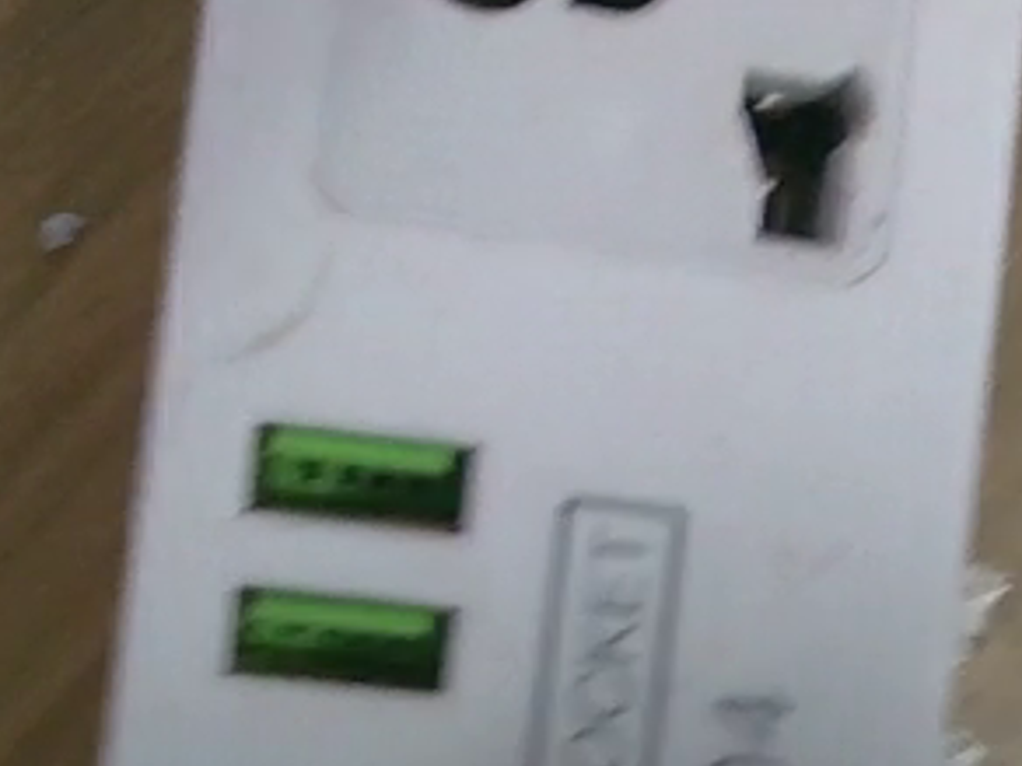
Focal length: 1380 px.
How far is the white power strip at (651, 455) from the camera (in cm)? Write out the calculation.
Real size ≈ 4.8 cm
Opposite edges: (156, 395), (972, 495)
Size in pixels = √((972 − 156)² + (495 − 395)²) = 822 px
Depth = focal length × real size ÷ size in pixels = 1380 × 4.8 ÷ 822 = 8.1 cm
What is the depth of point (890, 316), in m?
0.08
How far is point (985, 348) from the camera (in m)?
0.08
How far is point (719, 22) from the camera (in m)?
0.08
